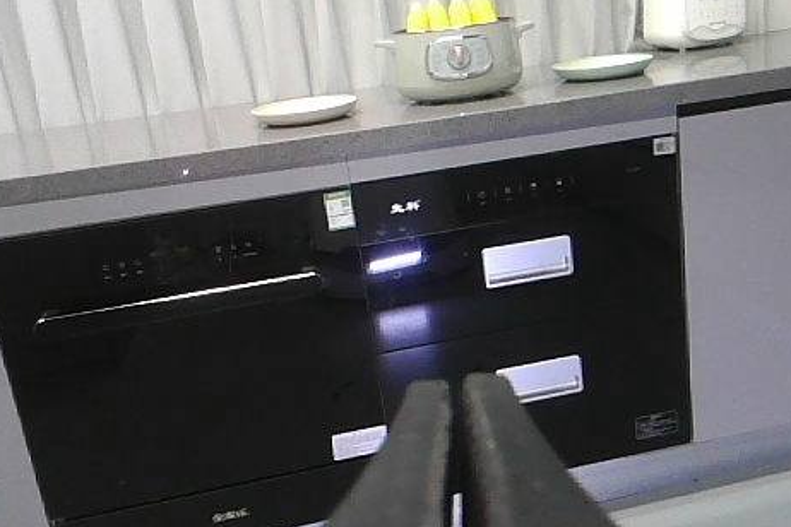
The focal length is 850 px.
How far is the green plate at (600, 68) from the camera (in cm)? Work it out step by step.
Physical size ≈ 17.5 cm
Edges: (556, 72), (648, 64)
Size in pixels = sqrt((648 - 556)^2 + (72 - 64)^2) = 92 px
Depth = focal length * physical size / size in pixels = 850 * 17.5 / 92 = 161.7 cm
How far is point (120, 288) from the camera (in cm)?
139.6
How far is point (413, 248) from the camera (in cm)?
147.9
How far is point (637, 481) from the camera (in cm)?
170.2
